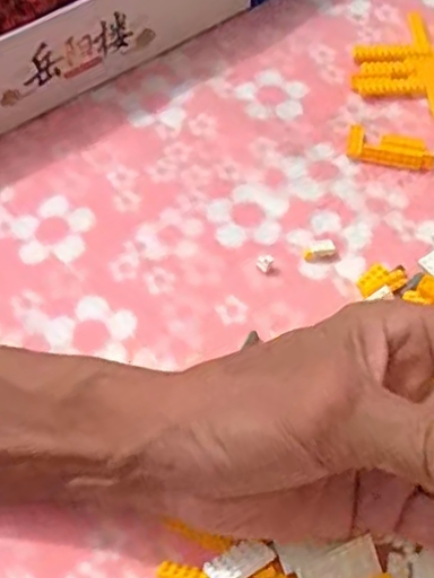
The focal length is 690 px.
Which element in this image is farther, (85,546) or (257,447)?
(85,546)

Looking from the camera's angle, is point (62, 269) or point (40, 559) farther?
point (62, 269)

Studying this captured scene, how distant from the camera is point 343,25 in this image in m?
0.462

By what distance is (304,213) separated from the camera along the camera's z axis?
366mm

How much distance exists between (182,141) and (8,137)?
0.099 metres

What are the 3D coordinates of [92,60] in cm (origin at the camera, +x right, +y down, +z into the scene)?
(-7.3, -13.3, 40.9)

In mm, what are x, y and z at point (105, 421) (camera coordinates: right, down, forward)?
(-37, 44, 227)

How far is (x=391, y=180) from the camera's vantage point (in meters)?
0.379

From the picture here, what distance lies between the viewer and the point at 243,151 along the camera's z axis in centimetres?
39.3

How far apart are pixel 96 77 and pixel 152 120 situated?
4.4cm

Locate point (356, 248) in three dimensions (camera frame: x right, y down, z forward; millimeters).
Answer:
(71, -20, 353)

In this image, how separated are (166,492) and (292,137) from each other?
9.38 inches

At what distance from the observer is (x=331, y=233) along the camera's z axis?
14.12 inches

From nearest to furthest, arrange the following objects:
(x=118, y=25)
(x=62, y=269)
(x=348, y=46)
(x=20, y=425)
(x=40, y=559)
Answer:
1. (x=20, y=425)
2. (x=40, y=559)
3. (x=62, y=269)
4. (x=118, y=25)
5. (x=348, y=46)

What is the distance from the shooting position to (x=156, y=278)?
0.346 metres

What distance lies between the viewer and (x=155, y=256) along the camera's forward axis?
355mm

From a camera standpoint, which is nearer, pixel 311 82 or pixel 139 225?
pixel 139 225

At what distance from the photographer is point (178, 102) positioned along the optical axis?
1.384 feet

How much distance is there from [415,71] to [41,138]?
22.9cm

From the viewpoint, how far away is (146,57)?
0.436m

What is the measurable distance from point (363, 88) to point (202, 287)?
0.171m

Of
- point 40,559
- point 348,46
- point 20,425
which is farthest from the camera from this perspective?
point 348,46

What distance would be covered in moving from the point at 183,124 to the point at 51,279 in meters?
0.127
